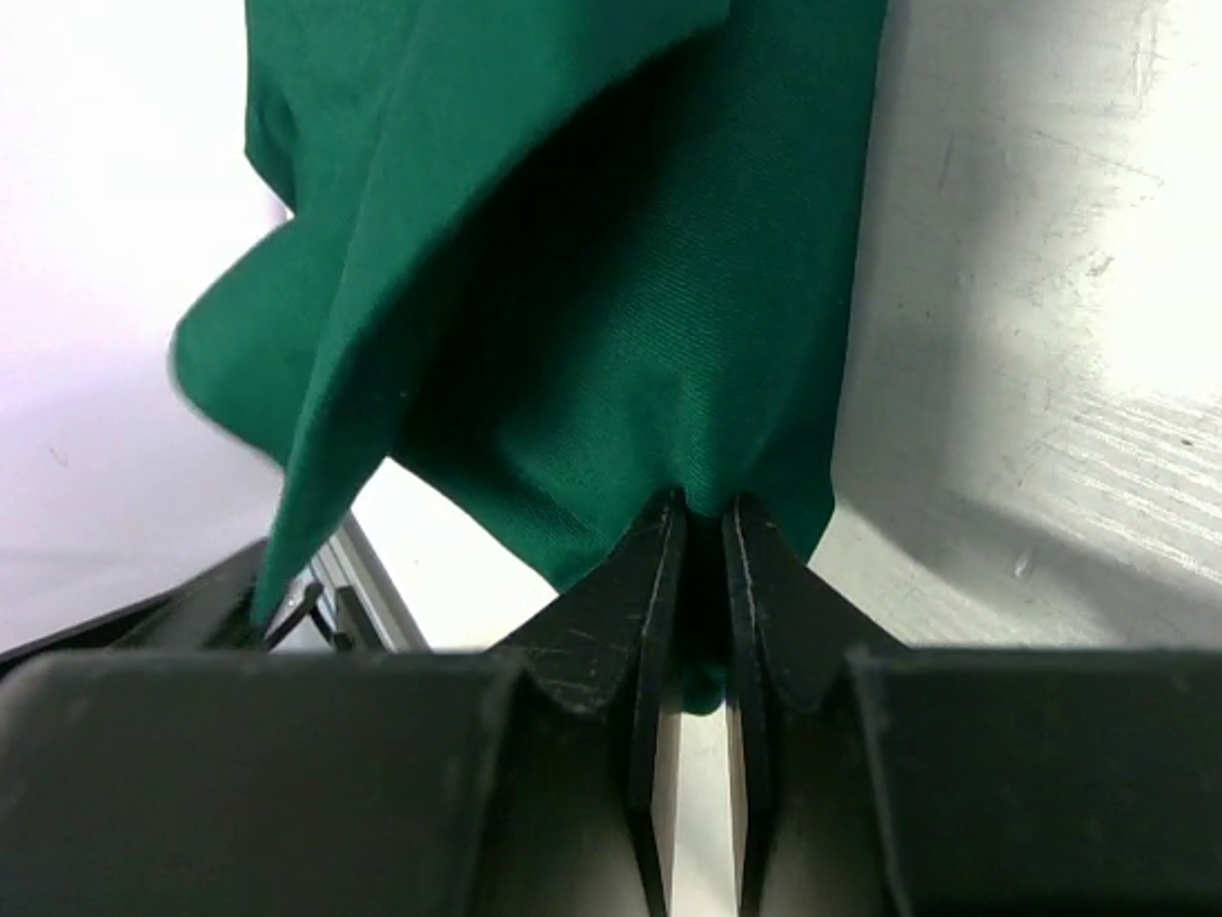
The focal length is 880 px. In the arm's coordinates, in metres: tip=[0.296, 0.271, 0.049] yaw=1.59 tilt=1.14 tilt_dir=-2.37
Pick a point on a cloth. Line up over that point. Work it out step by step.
Cloth: at (602, 234)
Spot straight below the gripper: (806, 476)
Offset right in the image ≈ -0.018 m
Offset up in the image ≈ 0.043 m
Image right, in the arm's axes = (cos(yaw), sin(yaw)) = (cos(1.59), sin(1.59)) = (-0.019, 1.000)
Image up, in the arm's axes = (-sin(yaw), cos(yaw)) = (-1.000, -0.019)
Move = offset right · image right + offset up · image up = -0.018 · (-0.019, 1.000) + 0.043 · (-1.000, -0.019) = (-0.043, -0.019) m
Target = tip + move = (0.296, 0.271) + (-0.043, -0.019) = (0.253, 0.252) m
Distance to move = √((-0.043)² + (-0.019)²) = 0.047 m
Lined up to begin with (within 0.02 m)? 0.047 ≥ 0.02, so no
